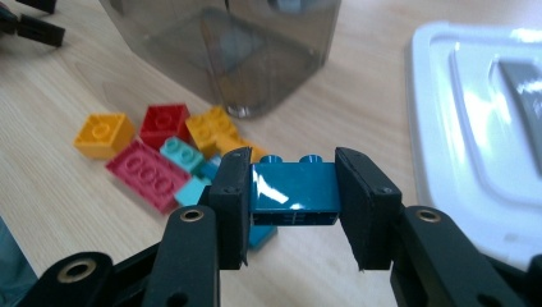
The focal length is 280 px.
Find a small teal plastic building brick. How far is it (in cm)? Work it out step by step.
Position in the image: (182, 154)
Endpoints: (176, 164), (189, 145)
Size in the image = √((189 - 176)² + (164 - 145)²) = 23 px
True size ≈ 1.6 cm
Depth = focal length · true size / size in the image = 280 · 1.6 / 23 = 19.5 cm
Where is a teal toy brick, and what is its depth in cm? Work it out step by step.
Position in the image: (188, 195)
Endpoints: (181, 203), (205, 179)
Size in the image = √((205 - 181)² + (203 - 179)²) = 34 px
True size ≈ 2.3 cm
Depth = focal length · true size / size in the image = 280 · 2.3 / 34 = 18.9 cm
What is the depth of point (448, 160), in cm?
19.3
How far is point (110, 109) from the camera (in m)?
0.260
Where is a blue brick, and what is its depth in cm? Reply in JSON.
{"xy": [262, 233], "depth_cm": 16.5}
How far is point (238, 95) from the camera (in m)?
0.210
